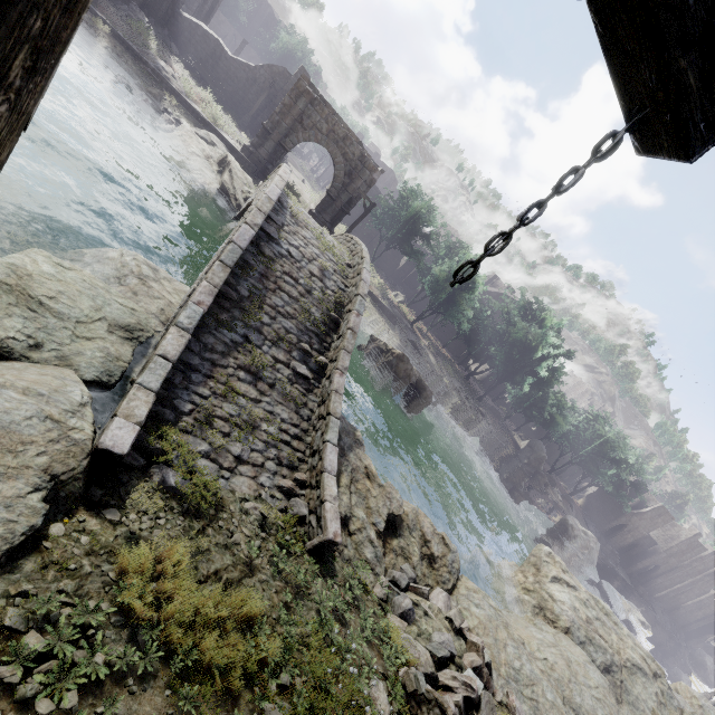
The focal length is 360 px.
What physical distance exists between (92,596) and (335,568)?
166 inches

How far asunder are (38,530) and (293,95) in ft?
85.0

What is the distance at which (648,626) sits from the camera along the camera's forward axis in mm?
39875

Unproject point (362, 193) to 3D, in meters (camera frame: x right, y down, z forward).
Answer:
(0.33, -10.89, 23.78)

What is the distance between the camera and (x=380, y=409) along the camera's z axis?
763 inches

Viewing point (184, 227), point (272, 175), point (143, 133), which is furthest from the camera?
point (143, 133)

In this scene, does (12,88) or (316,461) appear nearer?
(12,88)

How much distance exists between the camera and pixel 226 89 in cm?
3002

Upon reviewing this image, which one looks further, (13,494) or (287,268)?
(287,268)

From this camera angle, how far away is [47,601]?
9.89 feet

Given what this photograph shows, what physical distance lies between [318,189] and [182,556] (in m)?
57.3

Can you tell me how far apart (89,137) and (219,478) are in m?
15.6

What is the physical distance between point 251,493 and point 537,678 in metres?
8.34

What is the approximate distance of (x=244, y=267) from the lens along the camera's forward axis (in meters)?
8.96

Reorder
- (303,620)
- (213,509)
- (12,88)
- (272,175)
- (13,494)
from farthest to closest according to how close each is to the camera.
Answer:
(272,175) → (213,509) → (303,620) → (13,494) → (12,88)

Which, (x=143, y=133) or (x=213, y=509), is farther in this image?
(x=143, y=133)

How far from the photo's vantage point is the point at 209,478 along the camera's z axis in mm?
5523

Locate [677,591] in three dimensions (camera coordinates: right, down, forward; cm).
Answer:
(5439, 3977, 6075)

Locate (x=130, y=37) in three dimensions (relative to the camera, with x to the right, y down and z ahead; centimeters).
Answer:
(-1307, -1840, 2055)

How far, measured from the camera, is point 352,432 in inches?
386

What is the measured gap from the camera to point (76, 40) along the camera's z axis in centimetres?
1692

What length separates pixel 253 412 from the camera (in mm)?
7309

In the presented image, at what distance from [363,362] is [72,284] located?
17210 millimetres
